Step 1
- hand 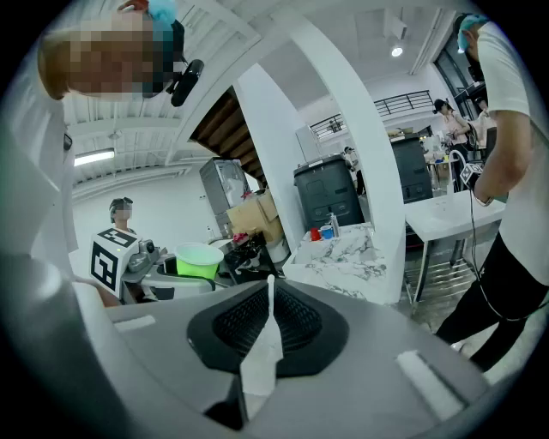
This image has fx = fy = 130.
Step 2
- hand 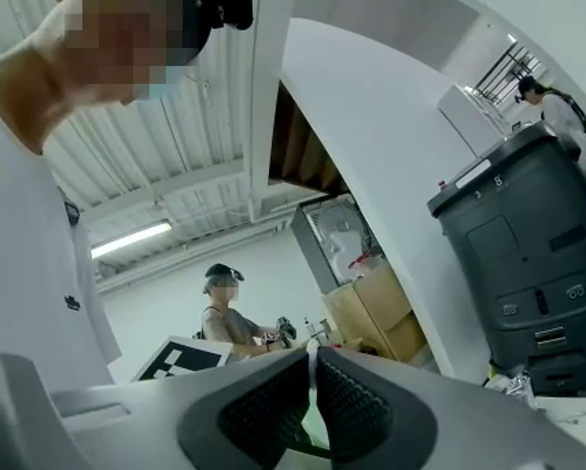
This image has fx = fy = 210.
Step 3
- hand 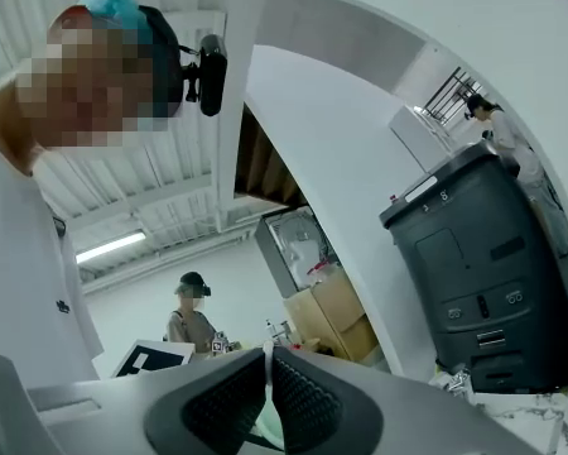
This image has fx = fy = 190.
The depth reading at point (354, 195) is 1.07m.
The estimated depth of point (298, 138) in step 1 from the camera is 2.16m.
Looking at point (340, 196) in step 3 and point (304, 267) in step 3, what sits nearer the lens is point (340, 196) in step 3.
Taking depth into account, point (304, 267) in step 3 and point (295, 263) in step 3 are 0.09m apart.
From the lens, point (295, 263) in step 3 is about 1.71m away.
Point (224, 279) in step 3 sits 3.22m from the camera.
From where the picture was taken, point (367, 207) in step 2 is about 0.93m away.
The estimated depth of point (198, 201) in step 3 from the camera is 2.55m.
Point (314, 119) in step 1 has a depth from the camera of 4.60m.
